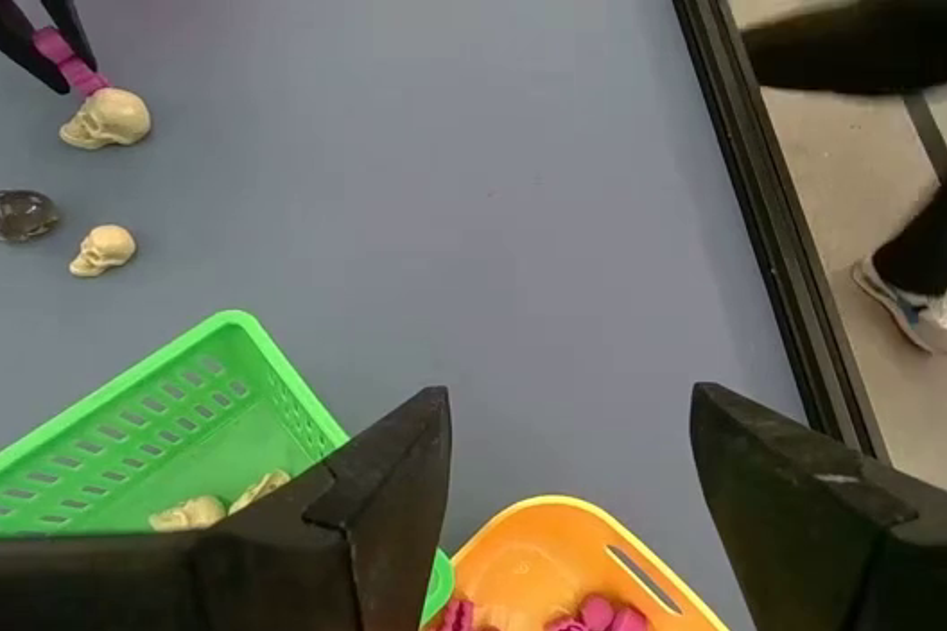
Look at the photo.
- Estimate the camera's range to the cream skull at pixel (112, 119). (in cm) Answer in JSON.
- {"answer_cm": 24.0}
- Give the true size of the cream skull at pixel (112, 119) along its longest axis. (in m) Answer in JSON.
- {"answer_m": 0.032}
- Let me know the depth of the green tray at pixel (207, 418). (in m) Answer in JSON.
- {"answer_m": 0.212}
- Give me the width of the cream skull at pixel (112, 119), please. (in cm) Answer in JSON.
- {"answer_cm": 2.1}
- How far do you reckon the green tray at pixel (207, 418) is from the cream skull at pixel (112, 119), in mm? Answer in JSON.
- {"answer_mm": 133}
